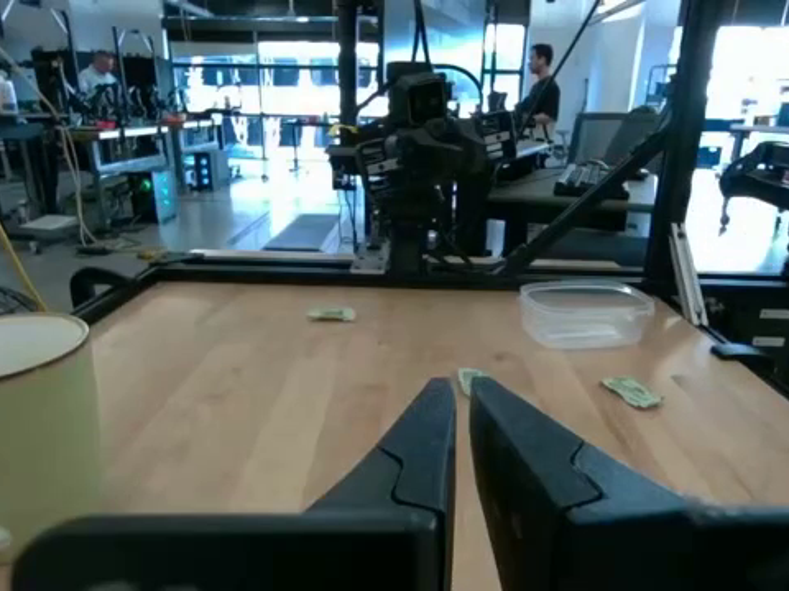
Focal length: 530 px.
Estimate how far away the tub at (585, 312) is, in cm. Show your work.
True size ≈ 15.9 cm
Opposite edges: (521, 315), (651, 315)
Size in the image = 651 − 521 = 130 px
Distance = focal length × true size / size in the image = 530 × 15.9 / 130 = 64.8 cm
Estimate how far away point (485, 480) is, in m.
0.09
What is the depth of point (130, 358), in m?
0.56
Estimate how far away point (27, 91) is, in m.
4.29
